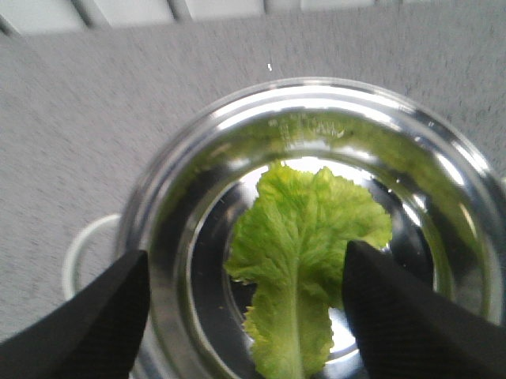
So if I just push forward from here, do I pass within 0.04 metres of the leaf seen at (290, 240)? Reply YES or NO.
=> NO.
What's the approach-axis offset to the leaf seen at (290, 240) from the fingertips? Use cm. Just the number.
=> 14.2
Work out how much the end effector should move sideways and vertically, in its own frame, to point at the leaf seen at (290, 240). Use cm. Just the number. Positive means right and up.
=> 3.5, -7.6
